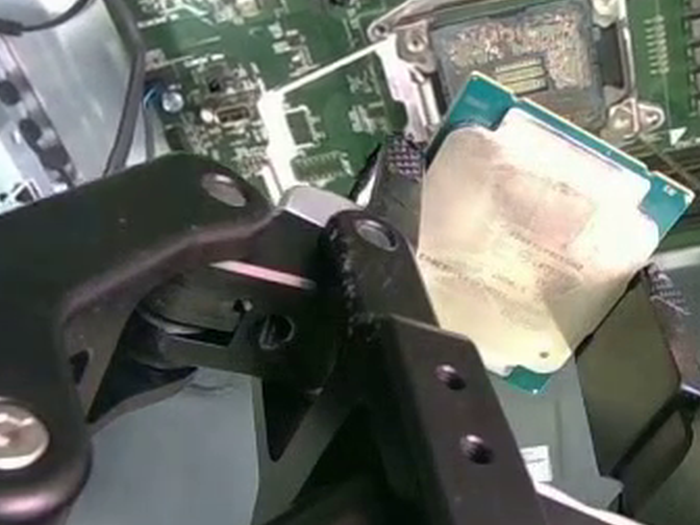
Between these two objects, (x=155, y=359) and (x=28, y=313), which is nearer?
(x=28, y=313)

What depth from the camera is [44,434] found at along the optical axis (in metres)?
0.065

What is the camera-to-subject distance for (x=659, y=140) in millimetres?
316

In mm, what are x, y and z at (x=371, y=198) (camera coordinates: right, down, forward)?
(4, -10, 136)

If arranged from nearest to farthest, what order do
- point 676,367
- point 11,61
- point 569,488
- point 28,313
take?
point 28,313
point 676,367
point 569,488
point 11,61

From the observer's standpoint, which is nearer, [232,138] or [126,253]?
[126,253]

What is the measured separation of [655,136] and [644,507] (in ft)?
0.768

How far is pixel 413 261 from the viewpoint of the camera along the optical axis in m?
0.112

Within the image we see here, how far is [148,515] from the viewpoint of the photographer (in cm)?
30.6

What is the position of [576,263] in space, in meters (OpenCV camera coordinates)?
(0.040, 0.000, 0.143)

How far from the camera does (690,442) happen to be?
0.111 m

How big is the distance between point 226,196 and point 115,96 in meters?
0.269

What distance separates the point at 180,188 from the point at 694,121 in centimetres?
26.2

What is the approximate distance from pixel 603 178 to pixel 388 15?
18.8cm

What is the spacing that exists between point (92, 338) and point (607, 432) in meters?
0.085

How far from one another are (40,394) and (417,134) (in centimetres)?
26.6

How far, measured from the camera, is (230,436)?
33.5 centimetres

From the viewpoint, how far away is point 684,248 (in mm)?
340

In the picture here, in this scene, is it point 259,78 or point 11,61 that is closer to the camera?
point 259,78

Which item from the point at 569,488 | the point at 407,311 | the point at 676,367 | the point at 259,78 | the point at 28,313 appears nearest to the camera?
the point at 28,313

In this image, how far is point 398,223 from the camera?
5.05 inches

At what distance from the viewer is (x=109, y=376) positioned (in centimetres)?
9.9

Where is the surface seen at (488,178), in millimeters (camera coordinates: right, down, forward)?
(23, -14, 137)
